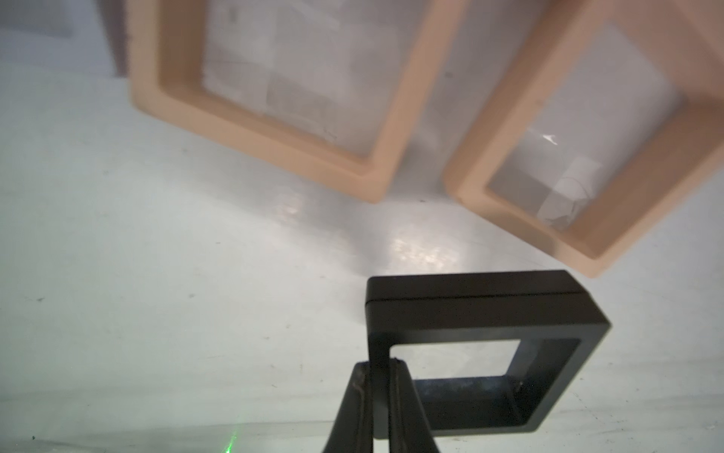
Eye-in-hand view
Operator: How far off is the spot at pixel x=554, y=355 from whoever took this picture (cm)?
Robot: 9.2
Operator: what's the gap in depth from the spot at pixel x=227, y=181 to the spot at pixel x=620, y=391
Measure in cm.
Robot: 8.7
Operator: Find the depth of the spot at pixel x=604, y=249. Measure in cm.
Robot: 10.1
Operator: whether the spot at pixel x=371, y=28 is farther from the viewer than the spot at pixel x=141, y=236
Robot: No
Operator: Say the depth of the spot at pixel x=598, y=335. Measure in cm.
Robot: 8.0
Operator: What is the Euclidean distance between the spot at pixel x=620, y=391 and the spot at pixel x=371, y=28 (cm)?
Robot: 26.1
